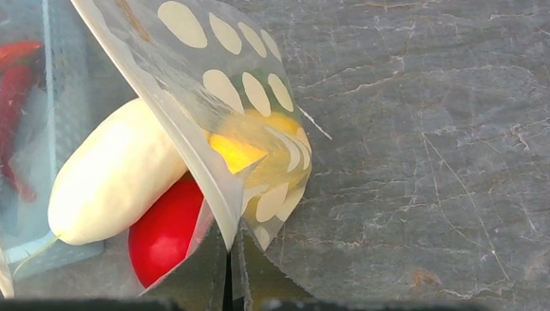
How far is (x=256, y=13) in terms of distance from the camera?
438mm

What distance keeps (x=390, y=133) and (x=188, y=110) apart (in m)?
0.260

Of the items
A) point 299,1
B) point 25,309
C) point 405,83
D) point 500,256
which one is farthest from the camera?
point 299,1

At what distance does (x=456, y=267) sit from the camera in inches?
12.10

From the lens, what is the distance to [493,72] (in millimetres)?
371

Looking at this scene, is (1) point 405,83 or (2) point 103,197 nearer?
(2) point 103,197

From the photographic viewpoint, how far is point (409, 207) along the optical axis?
331mm

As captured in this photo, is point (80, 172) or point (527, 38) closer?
point (80, 172)

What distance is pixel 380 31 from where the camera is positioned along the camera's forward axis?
1.333 ft

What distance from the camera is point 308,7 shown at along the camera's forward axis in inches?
17.02

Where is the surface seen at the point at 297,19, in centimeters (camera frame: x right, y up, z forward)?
(2.2, 13.8, 42.8)

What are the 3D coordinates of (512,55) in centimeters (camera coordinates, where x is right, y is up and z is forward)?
(20.2, 8.5, 37.6)

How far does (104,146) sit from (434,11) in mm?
332

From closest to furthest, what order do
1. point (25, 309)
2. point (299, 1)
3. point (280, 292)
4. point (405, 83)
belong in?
point (25, 309), point (280, 292), point (405, 83), point (299, 1)

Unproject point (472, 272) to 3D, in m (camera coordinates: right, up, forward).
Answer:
(0.141, -0.085, 0.304)

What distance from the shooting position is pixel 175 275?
8.9 centimetres

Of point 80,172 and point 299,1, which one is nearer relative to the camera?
point 80,172

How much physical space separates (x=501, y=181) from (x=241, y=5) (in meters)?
0.299

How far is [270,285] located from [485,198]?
0.290 m

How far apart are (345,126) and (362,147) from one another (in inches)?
0.98

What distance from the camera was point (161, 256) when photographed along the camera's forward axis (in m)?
0.232

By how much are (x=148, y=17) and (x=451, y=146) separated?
0.893 ft

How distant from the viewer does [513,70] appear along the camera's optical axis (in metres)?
0.370
